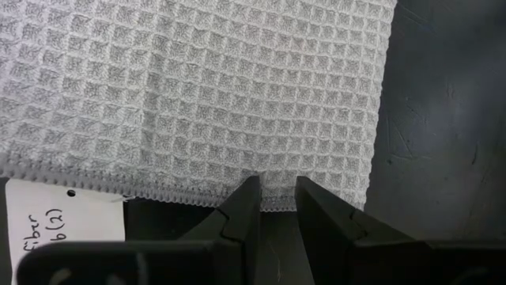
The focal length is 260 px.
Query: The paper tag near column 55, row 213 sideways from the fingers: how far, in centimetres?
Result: 8.0 centimetres to the left.
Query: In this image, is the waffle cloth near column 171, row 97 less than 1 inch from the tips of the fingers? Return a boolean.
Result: false
